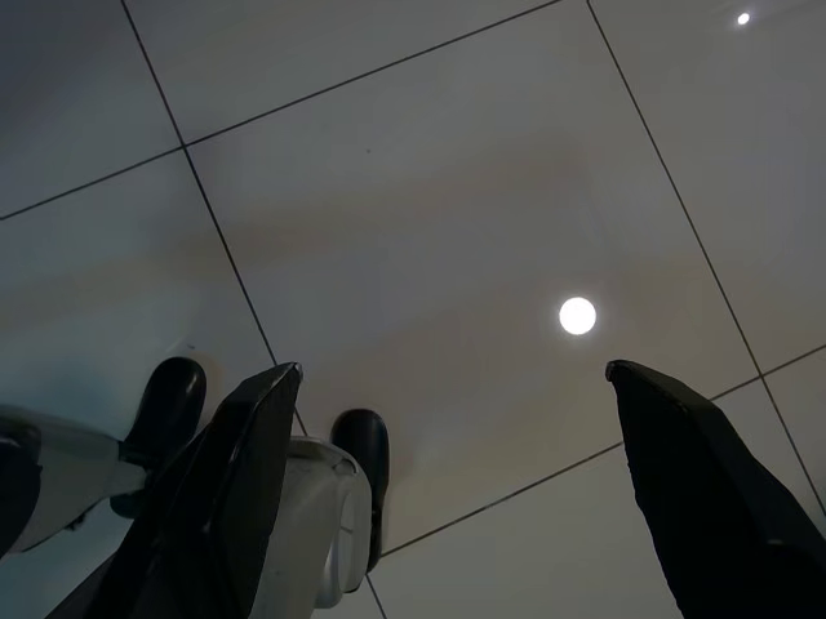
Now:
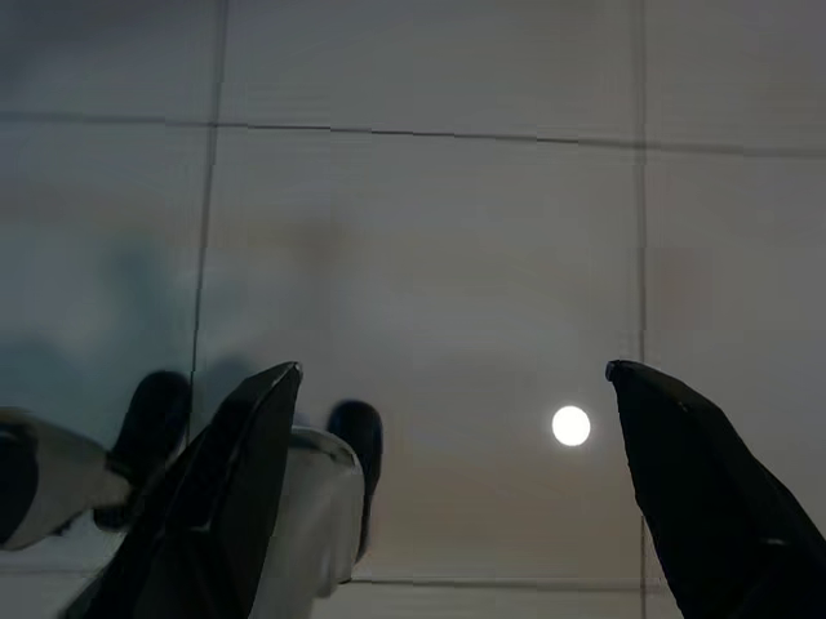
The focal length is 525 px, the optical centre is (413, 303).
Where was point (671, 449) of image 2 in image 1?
on the gripper
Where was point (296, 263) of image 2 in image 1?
[404, 209]
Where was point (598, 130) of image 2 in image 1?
out of view
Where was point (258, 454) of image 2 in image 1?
on the gripper
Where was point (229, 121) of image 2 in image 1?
[278, 104]
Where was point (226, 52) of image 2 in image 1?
[243, 40]
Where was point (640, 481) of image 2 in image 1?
on the gripper
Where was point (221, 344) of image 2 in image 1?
[368, 315]
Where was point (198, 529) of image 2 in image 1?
on the gripper
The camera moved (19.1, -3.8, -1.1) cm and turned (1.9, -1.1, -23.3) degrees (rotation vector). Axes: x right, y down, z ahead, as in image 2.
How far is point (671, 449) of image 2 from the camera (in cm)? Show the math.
Same point in image 1: it moves with the camera, so can't triangulate
Depth by eye ≈ 8.7 cm
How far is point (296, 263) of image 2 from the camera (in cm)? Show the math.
Same point in image 1: (404, 209)
Lens distortion: small
Corrected for the turn = (404, 209) rotated by (-1.9, 1.1, 23.3) degrees = (448, 232)
Shift in x = 448 - 296 = 152 px
Pixels from centre = 448 - 413 = 35 px
Depth = (focal length × move right - pixels from centre × move ahead) / shift = (525 × 19.1 - 35 × (-1.1)) / 152 = (10027.5 - (-38.5)) / 152 = 10066 / 152 = 66.2 cm
